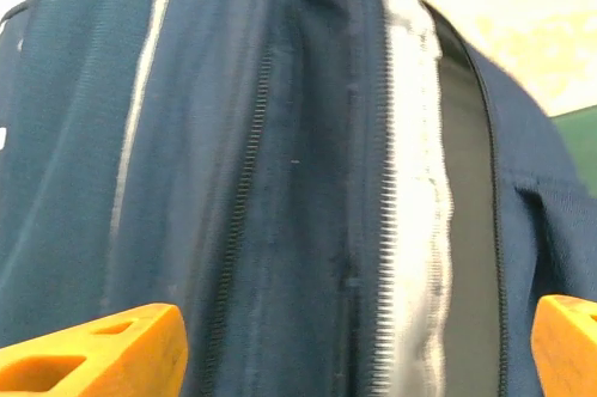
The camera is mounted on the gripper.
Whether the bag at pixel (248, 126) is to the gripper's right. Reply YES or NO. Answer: NO.
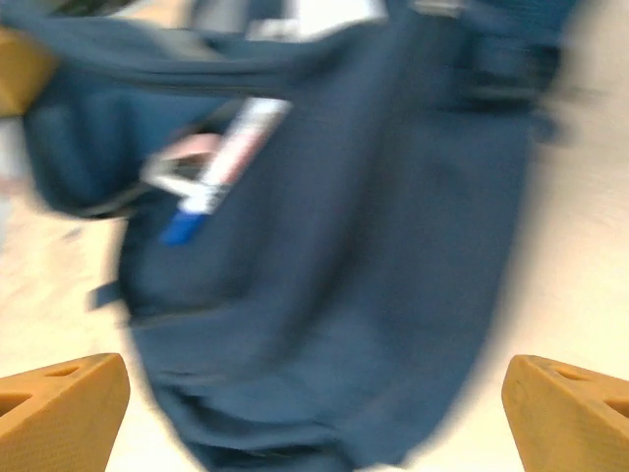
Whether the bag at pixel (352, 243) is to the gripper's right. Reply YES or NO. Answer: YES.
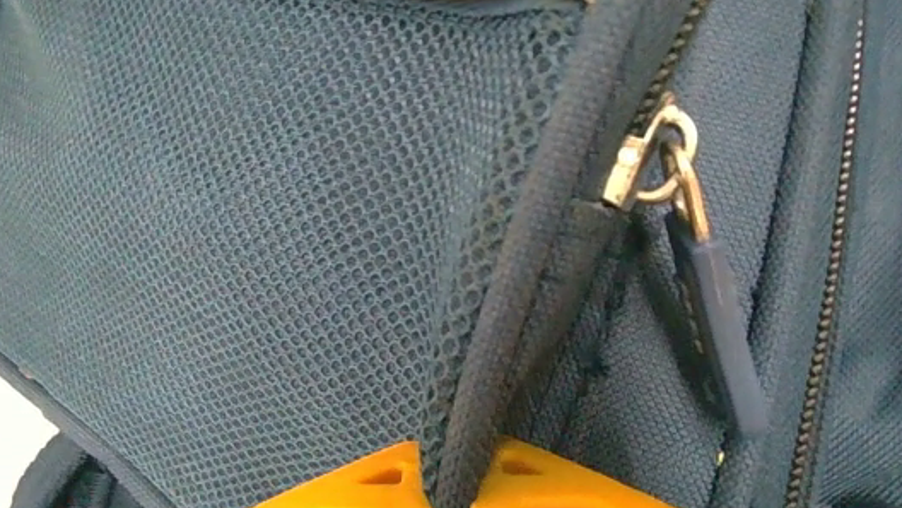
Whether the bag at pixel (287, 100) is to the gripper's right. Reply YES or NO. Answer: NO.
